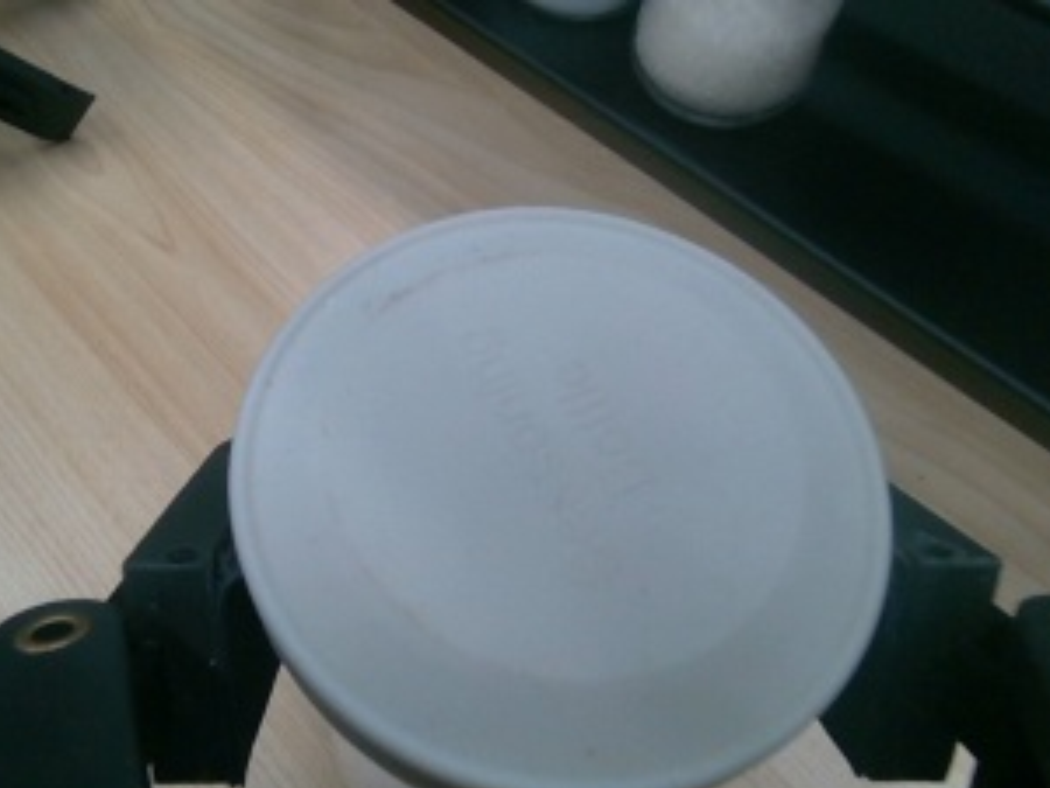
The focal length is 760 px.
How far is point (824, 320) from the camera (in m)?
0.251
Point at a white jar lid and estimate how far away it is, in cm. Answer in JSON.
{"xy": [558, 509], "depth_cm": 7.0}
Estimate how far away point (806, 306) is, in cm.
25.4
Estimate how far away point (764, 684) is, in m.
0.063
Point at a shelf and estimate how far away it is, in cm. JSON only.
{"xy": [999, 225], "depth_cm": 26.5}
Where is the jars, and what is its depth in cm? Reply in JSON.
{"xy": [726, 43], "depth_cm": 25.0}
